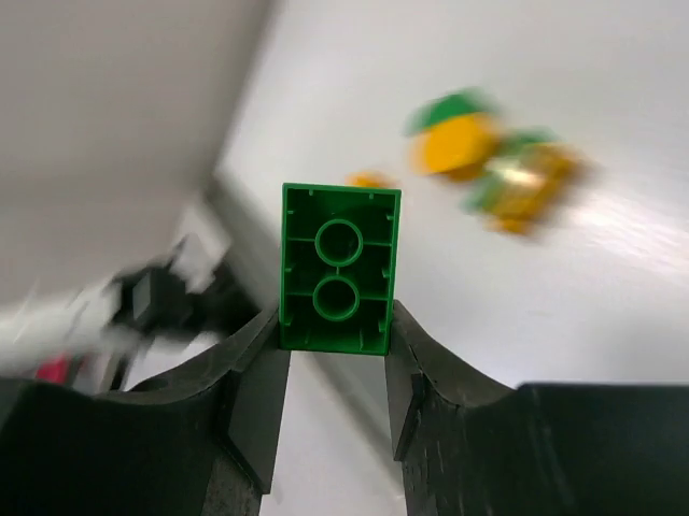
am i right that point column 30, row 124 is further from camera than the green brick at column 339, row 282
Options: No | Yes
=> Yes
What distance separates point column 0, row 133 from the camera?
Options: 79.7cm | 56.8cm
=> 56.8cm
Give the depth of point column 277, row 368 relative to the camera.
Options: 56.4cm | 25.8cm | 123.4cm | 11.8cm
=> 11.8cm
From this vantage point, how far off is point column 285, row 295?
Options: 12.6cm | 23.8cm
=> 12.6cm
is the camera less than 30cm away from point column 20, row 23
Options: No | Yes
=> No
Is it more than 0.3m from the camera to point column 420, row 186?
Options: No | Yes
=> Yes
